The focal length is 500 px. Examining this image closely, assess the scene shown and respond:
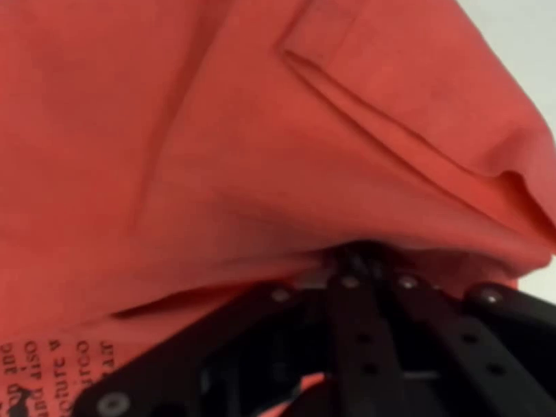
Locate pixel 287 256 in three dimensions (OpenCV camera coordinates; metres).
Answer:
(0.003, 0.015, 0.157)

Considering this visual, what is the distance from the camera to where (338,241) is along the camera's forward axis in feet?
0.49

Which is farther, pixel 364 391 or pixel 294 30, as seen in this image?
pixel 294 30

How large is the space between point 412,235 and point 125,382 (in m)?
0.09

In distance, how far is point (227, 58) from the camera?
14.9cm

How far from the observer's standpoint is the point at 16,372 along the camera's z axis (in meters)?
0.17

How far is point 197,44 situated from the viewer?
0.15m

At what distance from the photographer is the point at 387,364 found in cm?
9.2

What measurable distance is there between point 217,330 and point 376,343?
0.107 feet

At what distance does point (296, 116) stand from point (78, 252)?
0.271 ft

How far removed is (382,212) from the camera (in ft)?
0.47

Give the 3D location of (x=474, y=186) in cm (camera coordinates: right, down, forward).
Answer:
(5.5, -0.6, 14.5)

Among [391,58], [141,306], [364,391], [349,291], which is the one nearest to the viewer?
[364,391]

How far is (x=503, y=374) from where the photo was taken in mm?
90

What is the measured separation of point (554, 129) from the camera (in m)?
0.18

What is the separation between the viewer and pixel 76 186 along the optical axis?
0.16 metres

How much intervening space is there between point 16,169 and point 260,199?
7.9cm

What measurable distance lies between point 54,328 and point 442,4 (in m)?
0.16

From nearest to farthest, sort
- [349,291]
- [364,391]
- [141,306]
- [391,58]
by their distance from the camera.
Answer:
[364,391] → [349,291] → [391,58] → [141,306]

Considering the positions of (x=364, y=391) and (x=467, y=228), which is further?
(x=467, y=228)

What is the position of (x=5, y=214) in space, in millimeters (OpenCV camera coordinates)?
(-88, 2, 158)

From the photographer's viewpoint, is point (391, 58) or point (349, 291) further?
point (391, 58)

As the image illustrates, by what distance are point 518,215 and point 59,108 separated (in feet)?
0.46
